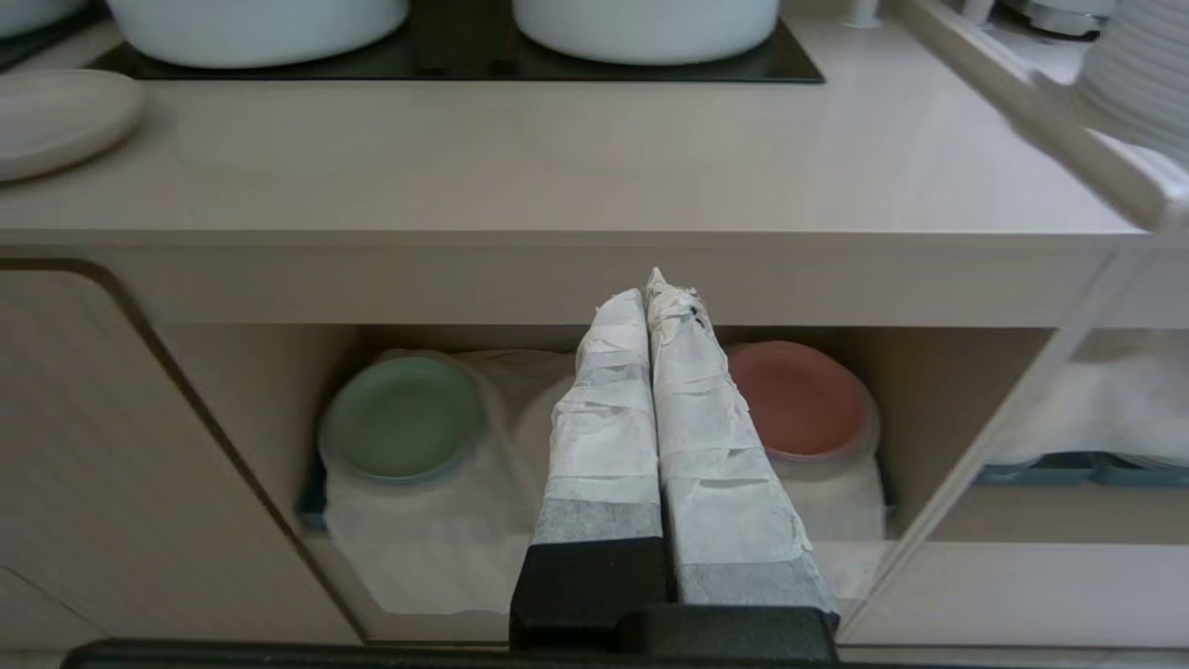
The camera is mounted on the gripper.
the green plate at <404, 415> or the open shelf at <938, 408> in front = open shelf
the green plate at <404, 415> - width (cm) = 19
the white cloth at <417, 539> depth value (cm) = 77
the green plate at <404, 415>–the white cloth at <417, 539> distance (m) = 0.17
